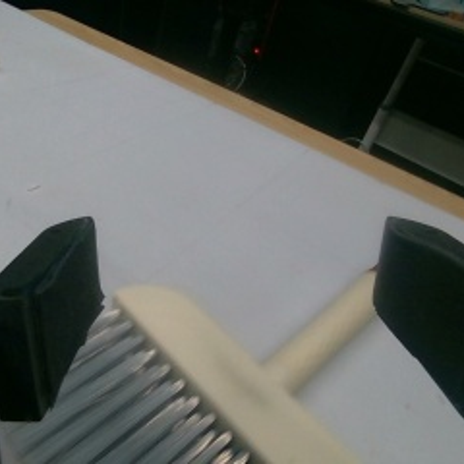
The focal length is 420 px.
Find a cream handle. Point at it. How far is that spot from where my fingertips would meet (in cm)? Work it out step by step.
Where the fingertips would meet: at (237, 256), depth ≈ 11.2 cm
Cream handle: at (308, 350), depth ≈ 23.8 cm
Forward = object depth - fingertip depth = 23.8 - 11.2 = 12.6 cm
Right of the fingertips ≈ 5.0 cm
Down from the fingertips ≈ 6.1 cm
Straight-line distance = √(forward² + right² + down²) = √(12.6² + 5.0² + 6.1²) = 14.9 cm
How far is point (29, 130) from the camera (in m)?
0.350
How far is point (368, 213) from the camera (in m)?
0.367
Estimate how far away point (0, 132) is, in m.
0.338
